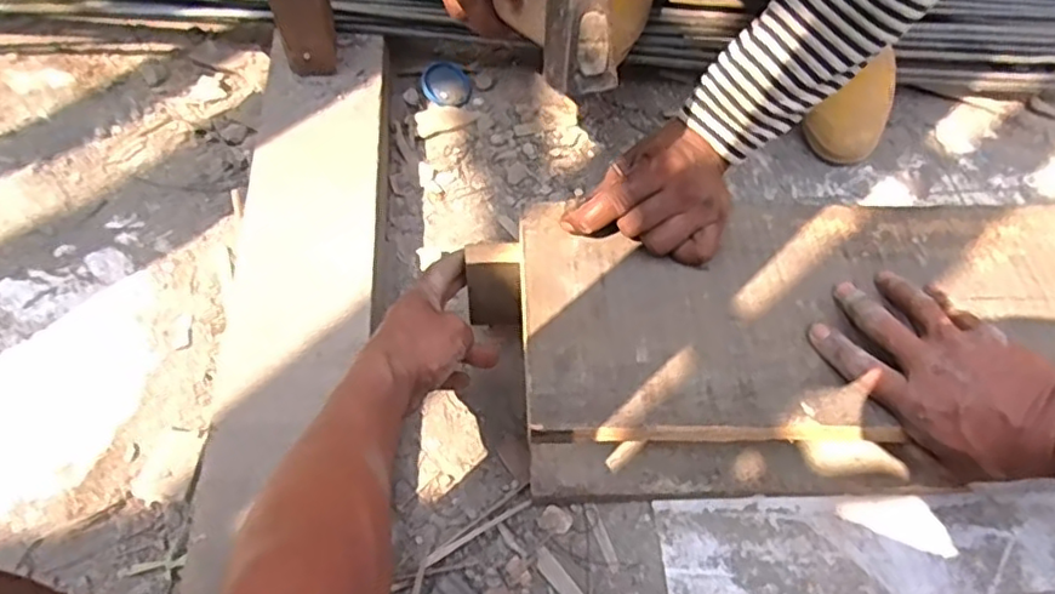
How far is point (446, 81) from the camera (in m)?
0.80
